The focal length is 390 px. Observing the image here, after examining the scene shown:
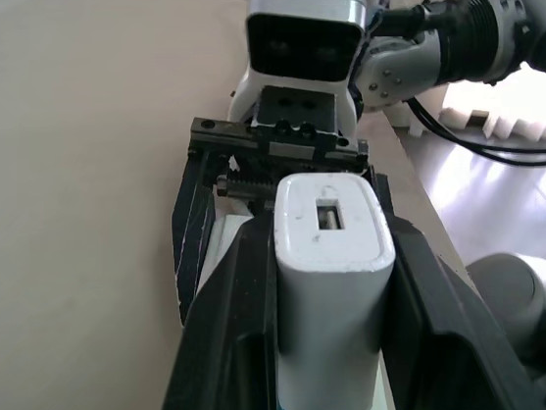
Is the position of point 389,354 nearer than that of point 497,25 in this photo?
Yes

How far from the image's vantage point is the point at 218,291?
0.222 ft

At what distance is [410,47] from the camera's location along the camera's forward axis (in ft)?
0.793

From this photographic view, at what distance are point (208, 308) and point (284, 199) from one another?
0.032 metres

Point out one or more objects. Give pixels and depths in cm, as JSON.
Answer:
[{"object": "white charger", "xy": [326, 291], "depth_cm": 7.0}]

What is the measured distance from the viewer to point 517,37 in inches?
9.83

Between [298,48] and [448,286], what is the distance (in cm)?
11.0

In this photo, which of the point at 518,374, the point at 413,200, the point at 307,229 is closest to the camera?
the point at 518,374

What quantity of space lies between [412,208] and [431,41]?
0.110 meters

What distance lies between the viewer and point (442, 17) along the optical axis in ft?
0.783

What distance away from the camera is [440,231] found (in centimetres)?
21.8

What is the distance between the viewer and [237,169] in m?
0.182

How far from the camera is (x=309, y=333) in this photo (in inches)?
2.94

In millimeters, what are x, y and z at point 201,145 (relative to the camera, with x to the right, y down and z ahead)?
(-31, -26, 171)

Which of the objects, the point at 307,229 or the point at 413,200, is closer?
the point at 307,229

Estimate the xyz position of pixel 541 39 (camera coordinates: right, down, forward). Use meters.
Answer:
(0.179, -0.110, 0.246)

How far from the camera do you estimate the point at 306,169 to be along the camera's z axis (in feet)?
0.567
